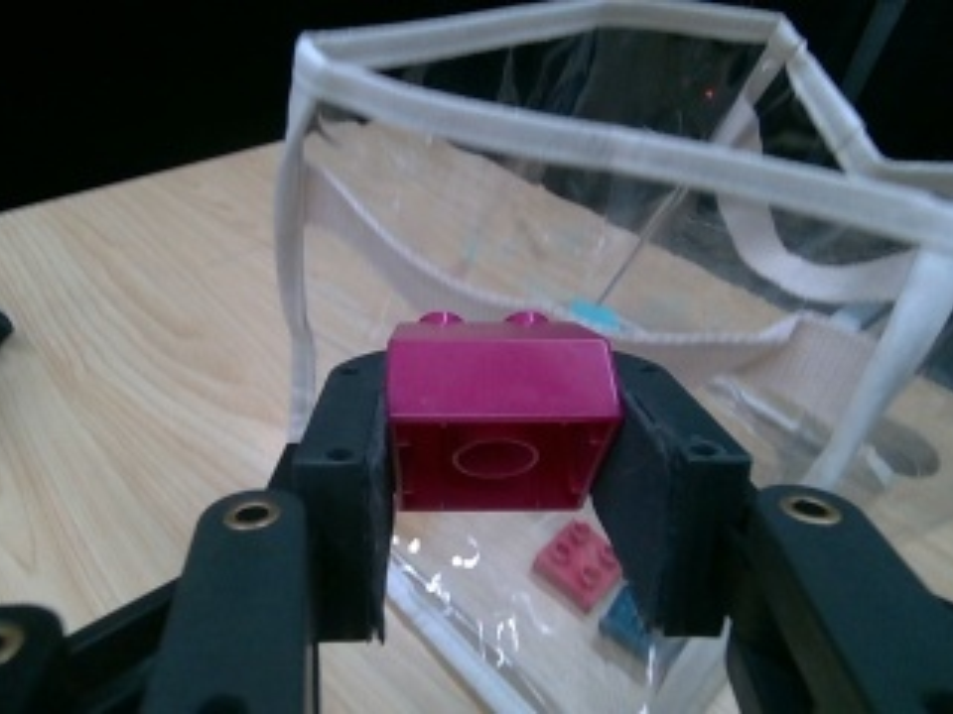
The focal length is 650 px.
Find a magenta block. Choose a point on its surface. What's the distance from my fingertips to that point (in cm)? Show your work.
Where the fingertips would meet: pixel (491, 395), depth ≈ 11.2 cm
Magenta block: pixel (504, 397), depth ≈ 9.0 cm
Ahead = object depth - fingertip depth = 9.0 - 11.2 = -2.2 cm
Right of the fingertips ≈ 0.0 cm
Down from the fingertips ≈ -0.1 cm
Total distance = √(ahead² + right² + down²) = √((-2.2)² + 0.0² + (-0.1)²) = 2.2 cm
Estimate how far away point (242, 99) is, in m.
1.43
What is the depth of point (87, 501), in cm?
30.3
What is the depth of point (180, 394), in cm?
36.1
